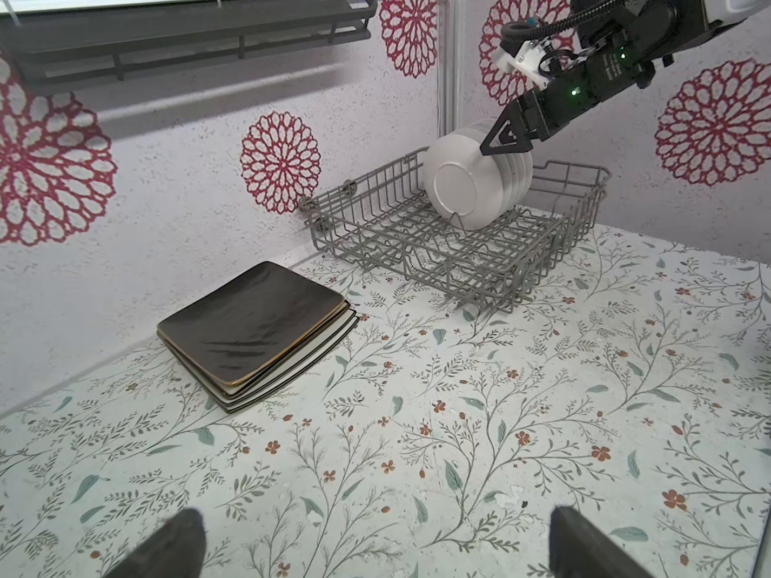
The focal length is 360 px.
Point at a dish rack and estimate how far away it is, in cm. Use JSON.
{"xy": [471, 273], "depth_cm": 63.4}
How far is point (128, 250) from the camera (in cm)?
57.7
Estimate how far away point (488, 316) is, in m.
0.547
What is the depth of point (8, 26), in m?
0.391
